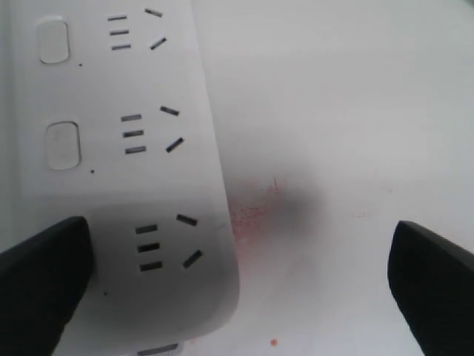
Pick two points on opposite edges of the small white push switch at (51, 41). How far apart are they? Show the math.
Real span ≈ 1.1 cm
Opposite edges: (38, 42), (68, 40)
Apparent span = √((68 − 38)² + (42 − 40)²) = 30 px
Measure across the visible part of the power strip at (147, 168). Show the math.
Real span ≈ 6.8 cm
Opposite edges: (21, 188), (218, 157)
Apparent span = √((218 − 21)² + (188 − 157)²) = 199 px
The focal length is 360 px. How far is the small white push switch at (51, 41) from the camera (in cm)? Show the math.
Distance from the camera = focal length × real span / apparent span = 360 × 1.1 / 30 = 13.2 cm
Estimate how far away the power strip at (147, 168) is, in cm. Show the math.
Distance from the camera = focal length × real span / apparent span = 360 × 6.8 / 199 = 12.3 cm
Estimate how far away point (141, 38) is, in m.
0.14
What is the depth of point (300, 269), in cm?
15.7
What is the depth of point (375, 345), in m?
0.15
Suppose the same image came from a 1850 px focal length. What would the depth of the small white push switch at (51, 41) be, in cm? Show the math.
Distance from the camera = focal length × real span / apparent span = 1850 × 1.1 / 30 = 67.8 cm
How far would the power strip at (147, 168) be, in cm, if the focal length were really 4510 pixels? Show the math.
Distance from the camera = focal length × real span / apparent span = 4510 × 6.8 / 199 = 154.1 cm
